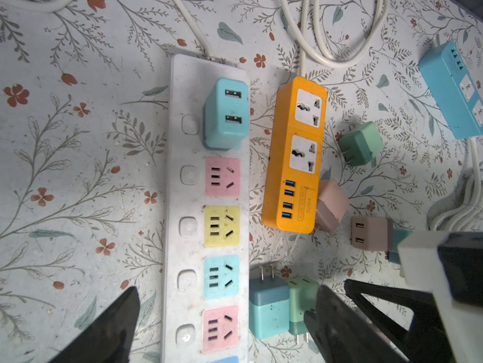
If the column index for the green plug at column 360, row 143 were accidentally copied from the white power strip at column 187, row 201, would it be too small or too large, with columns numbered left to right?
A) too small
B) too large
A)
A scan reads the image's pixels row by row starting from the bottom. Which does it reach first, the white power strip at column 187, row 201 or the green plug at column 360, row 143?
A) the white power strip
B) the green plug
A)
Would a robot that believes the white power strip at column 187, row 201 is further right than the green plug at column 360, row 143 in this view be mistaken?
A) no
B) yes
B)
